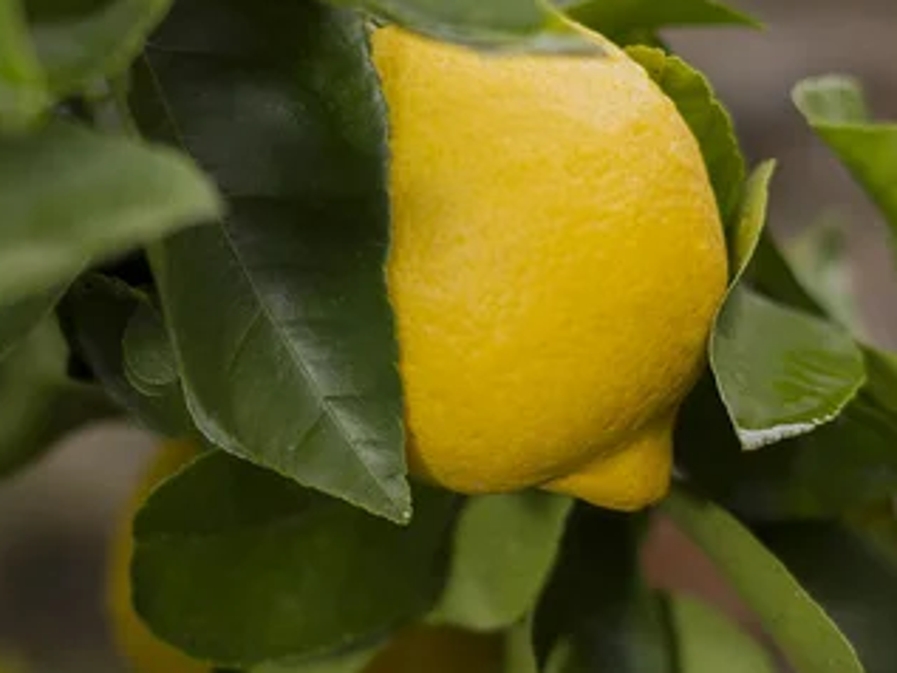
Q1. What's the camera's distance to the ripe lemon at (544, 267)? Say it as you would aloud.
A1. Five hundred forty-eight millimetres

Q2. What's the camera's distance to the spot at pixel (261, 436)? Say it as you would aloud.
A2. Five hundred thirty millimetres

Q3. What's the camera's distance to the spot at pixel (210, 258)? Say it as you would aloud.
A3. Five hundred thirty-four millimetres

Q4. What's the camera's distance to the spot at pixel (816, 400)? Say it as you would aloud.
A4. Five hundred sixty-six millimetres

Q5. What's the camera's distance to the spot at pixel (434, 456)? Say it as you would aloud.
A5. Five hundred sixty-three millimetres

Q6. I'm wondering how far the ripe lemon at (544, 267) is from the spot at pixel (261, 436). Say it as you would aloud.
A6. Sixty millimetres

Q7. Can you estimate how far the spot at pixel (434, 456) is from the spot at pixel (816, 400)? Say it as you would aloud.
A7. Seventy-one millimetres

